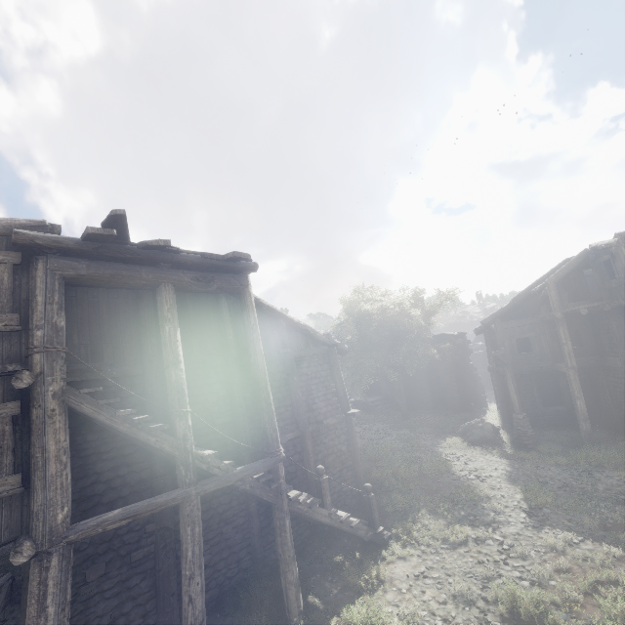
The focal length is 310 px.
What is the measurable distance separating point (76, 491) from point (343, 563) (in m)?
7.63

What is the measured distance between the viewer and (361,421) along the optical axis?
25734 mm

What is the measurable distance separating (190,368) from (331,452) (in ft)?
21.0

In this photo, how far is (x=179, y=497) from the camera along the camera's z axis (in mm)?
6633

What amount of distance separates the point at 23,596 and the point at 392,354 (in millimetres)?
22217

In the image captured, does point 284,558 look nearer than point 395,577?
Yes

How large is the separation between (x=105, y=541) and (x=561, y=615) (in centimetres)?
1031

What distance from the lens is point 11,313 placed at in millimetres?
5820

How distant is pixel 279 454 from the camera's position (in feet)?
27.4

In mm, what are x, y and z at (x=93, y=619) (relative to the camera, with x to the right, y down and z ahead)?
(-4862, 6811, 6930)

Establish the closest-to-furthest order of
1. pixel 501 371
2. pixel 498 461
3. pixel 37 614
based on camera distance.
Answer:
pixel 37 614
pixel 498 461
pixel 501 371

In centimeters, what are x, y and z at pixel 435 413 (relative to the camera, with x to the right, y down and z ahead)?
(1048, 865, 2673)

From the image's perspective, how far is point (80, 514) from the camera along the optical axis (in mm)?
7238

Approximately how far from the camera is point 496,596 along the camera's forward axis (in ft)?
24.3

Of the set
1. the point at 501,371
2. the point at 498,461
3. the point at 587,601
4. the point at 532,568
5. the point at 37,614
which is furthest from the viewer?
the point at 501,371

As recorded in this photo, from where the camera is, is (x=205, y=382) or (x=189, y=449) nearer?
(x=189, y=449)

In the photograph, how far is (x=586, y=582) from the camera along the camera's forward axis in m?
7.28

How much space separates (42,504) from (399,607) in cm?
794

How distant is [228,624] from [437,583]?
17.8 feet

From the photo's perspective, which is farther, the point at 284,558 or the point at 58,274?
the point at 284,558

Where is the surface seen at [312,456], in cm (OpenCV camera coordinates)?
(2, 530, 1151)

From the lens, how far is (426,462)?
14461 mm

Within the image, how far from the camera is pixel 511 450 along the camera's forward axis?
635 inches
